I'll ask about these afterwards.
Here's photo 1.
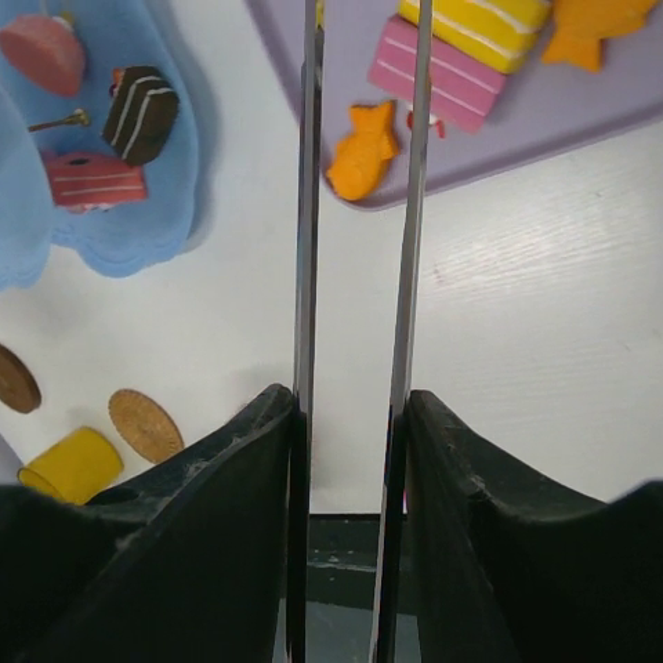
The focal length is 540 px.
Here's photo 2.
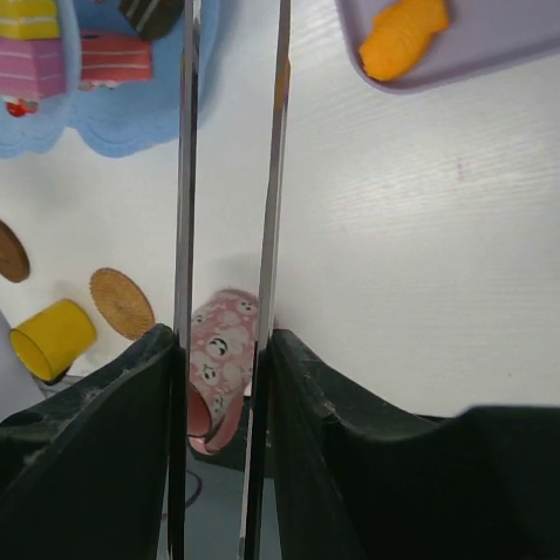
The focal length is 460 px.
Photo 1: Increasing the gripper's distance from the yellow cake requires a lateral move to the left.
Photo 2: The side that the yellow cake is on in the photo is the left.
